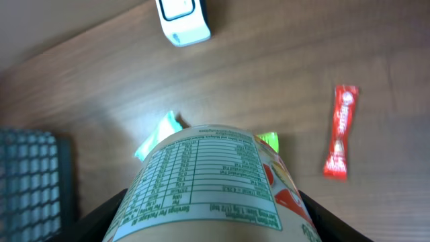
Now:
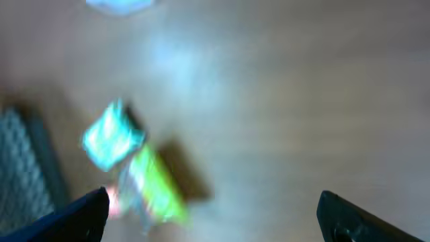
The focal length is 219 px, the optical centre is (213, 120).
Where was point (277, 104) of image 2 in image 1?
[300, 95]
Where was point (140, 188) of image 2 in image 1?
hidden
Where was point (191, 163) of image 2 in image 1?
hidden
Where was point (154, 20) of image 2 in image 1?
[208, 50]
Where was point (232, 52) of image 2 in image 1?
[267, 65]
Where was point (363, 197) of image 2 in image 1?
[370, 153]
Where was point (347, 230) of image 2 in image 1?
on the gripper
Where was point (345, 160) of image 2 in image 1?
[352, 127]
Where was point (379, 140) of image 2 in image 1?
[370, 110]
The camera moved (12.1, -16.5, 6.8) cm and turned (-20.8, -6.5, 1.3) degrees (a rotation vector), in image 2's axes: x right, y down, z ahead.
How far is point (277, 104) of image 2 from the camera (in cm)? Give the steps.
In image 1: (300, 95)
Lens distortion: small
Without the rotation = (300, 95) rotated by (20.8, 6.5, -1.3) degrees = (342, 0)
Shift in y = 0 - 104 = -104 px
Pixels from centre = 0 - 120 = -120 px
Depth = (focal length · move down - pixels from centre · move ahead) / shift = (219 · (-16.5) - (-120) · 6.8) / (-104) = (-3613.5 - (-816)) / (-104) = -2797.5 / (-104) = 26.9 cm
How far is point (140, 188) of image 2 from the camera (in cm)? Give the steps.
In image 1: hidden, so can't triangulate
Estimated depth ≈ 38.5 cm
